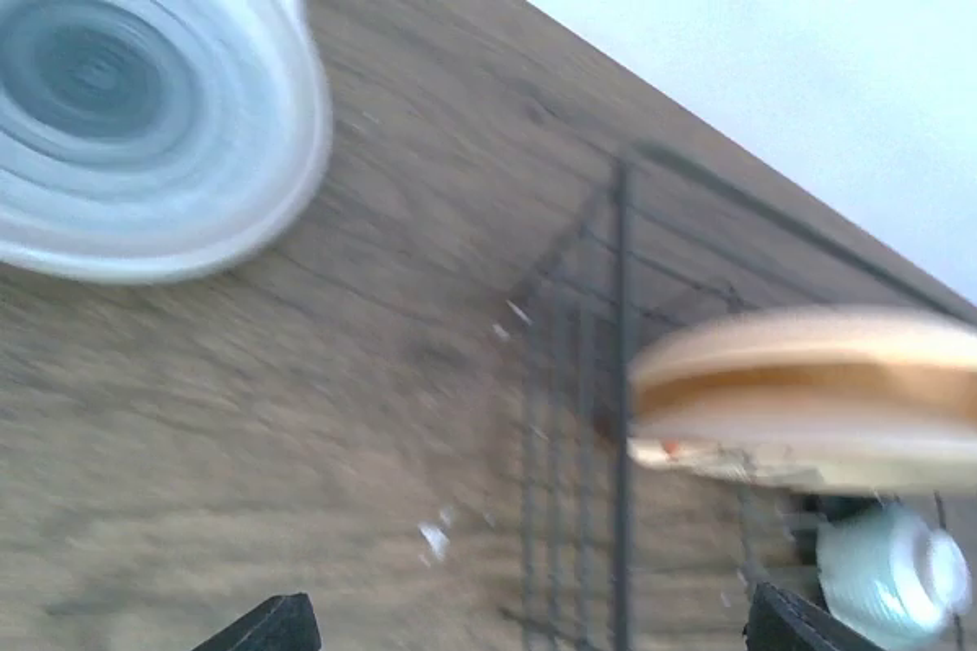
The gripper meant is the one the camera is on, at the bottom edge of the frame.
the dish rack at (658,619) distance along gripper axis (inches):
8.5
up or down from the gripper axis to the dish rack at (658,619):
down
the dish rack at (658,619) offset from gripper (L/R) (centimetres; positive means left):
-7.6
